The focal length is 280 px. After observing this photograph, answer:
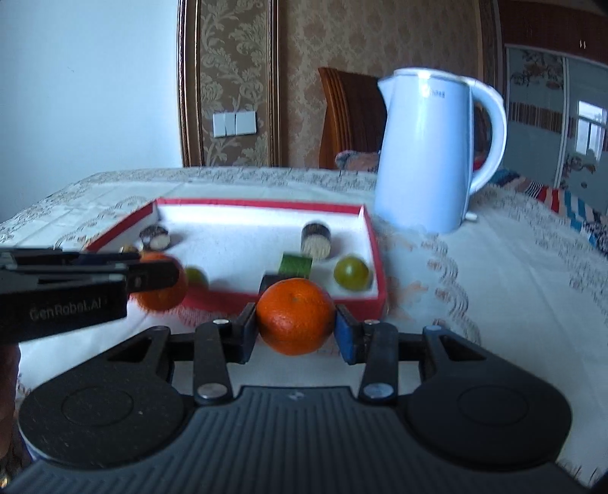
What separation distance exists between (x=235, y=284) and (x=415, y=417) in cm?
24.1

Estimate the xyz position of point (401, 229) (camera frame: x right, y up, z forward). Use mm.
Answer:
(152, 15, 383)

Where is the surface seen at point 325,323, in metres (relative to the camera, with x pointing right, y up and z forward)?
(0.014, -0.037, 0.122)

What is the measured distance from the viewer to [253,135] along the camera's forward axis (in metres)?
1.079

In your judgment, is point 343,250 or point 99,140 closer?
point 343,250

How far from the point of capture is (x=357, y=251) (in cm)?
31.9

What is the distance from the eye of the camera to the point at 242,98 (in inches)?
39.02

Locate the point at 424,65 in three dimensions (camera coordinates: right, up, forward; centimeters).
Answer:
(86.1, 115.6, 147.4)

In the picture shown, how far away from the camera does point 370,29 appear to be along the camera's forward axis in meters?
1.182

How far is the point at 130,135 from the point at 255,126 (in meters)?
0.499

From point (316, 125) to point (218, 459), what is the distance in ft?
4.451

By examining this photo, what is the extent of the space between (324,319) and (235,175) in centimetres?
56.2

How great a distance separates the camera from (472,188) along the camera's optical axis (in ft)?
1.215

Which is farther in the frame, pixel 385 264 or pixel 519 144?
pixel 519 144

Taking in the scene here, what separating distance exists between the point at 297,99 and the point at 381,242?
1.034 metres

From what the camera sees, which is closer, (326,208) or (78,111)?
(326,208)

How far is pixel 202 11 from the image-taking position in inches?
29.57

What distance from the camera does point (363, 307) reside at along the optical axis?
0.207 metres

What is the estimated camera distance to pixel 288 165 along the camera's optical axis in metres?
1.265

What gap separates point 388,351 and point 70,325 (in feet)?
0.391

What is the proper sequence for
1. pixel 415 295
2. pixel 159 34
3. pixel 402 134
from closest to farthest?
pixel 415 295 < pixel 402 134 < pixel 159 34

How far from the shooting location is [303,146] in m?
1.265

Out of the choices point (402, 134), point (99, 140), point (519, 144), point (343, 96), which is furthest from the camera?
point (519, 144)
